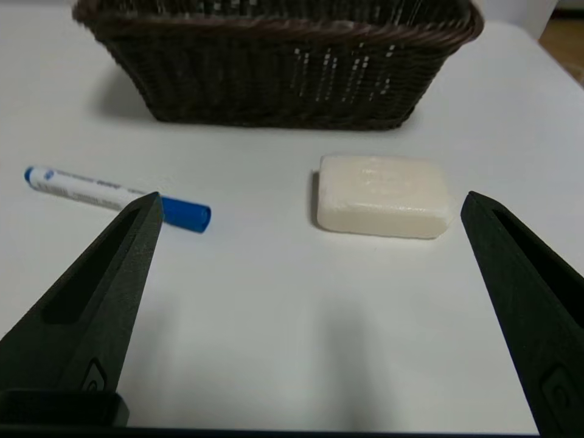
Range to the spot at x=152, y=387?
Options: 41.1 centimetres | 88.3 centimetres | 189.6 centimetres | 19.2 centimetres
-> 19.2 centimetres
Range to the blue pen at x=115, y=192?
Options: 27.1 centimetres | 99.0 centimetres | 51.8 centimetres
-> 27.1 centimetres
Range to the spot at x=34, y=70?
Options: 23.7 centimetres | 75.1 centimetres | 42.2 centimetres | 13.3 centimetres
-> 42.2 centimetres
Range to the cream block at x=380, y=194?
Options: 26.0 centimetres | 17.3 centimetres
-> 26.0 centimetres
Range to the spot at x=556, y=191?
Options: 31.8 centimetres | 148.7 centimetres | 68.8 centimetres | 14.7 centimetres
-> 31.8 centimetres
